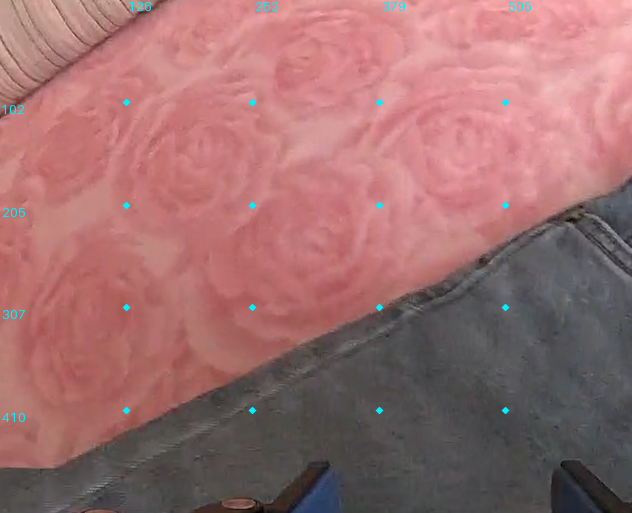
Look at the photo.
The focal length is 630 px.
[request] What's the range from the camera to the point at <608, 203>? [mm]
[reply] 257 mm
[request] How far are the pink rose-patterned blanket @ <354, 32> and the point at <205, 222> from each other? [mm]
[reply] 164 mm
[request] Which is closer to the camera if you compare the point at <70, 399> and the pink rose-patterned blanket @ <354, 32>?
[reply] the point at <70, 399>
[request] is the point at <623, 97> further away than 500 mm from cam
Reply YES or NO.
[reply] NO
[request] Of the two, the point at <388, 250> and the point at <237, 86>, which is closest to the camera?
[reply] the point at <388, 250>
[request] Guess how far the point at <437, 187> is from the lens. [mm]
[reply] 314 mm
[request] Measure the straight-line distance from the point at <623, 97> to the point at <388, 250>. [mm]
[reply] 150 mm
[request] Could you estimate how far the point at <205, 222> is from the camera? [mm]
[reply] 366 mm
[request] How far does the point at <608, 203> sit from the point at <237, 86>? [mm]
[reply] 268 mm
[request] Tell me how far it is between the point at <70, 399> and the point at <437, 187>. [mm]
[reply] 229 mm
